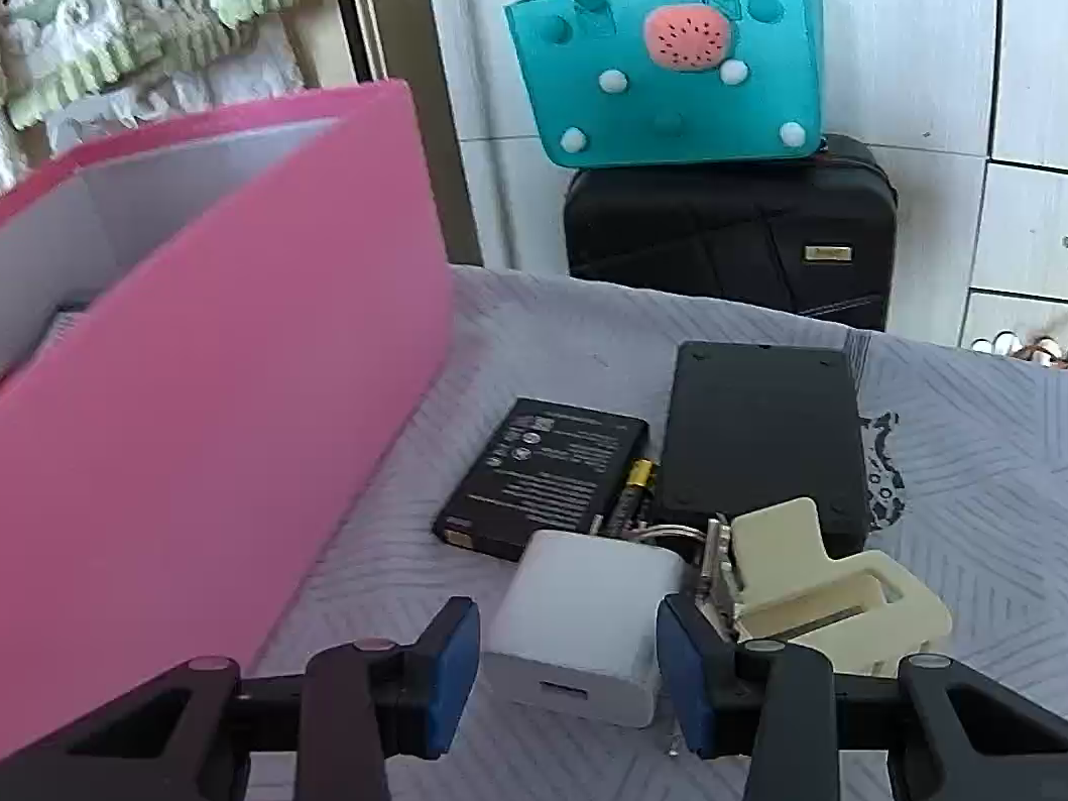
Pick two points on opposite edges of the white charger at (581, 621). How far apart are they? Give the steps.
True span ≈ 4.6 cm
Endpoints: (561, 712), (600, 537)
Apparent span = √((600 − 561)² + (712 − 537)²) = 179 px
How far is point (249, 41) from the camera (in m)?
0.964
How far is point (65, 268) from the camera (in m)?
0.309
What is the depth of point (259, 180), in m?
0.177
